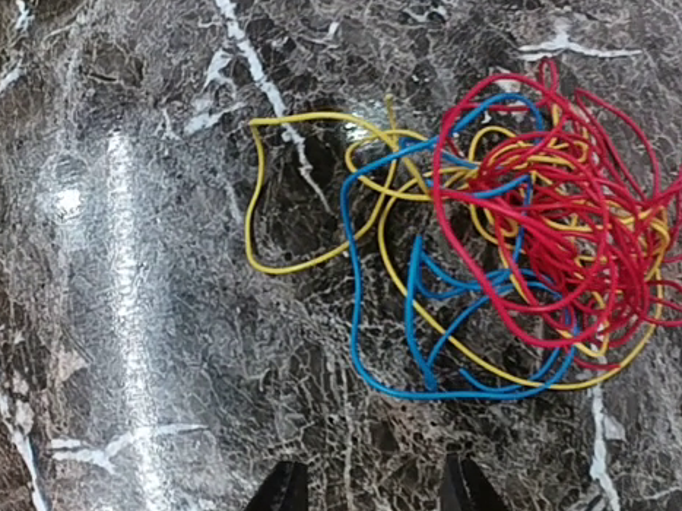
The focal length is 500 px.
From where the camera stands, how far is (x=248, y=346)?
0.184m

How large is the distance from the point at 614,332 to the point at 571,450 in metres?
0.050

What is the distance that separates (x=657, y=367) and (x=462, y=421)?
8.7cm

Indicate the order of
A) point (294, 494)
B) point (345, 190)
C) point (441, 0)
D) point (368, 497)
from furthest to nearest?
point (441, 0), point (345, 190), point (368, 497), point (294, 494)

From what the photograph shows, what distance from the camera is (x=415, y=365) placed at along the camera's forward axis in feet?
0.592

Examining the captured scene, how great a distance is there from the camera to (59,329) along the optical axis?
0.613 feet

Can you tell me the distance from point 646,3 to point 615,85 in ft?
0.229

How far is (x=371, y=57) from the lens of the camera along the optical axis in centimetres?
21.0

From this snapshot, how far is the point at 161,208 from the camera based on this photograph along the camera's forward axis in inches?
7.76

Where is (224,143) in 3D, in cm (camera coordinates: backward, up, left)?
(-20.2, 4.6, 4.9)

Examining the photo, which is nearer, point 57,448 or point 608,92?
point 57,448

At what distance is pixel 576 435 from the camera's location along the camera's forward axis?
0.563ft

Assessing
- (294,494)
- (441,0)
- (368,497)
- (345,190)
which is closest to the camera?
(294,494)

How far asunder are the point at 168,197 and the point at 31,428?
0.383 feet

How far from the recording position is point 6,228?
0.198 metres

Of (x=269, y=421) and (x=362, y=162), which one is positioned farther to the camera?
(x=362, y=162)

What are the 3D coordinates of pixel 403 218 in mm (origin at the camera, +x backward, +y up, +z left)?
(-193, 14, -24)

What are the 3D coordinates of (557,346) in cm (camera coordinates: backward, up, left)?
(-16.9, -3.4, -7.8)

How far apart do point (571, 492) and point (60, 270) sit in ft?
0.746

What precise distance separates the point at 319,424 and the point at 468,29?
0.183m

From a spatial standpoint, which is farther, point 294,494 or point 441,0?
point 441,0

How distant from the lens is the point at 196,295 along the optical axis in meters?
0.189

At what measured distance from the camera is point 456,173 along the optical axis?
18.9cm
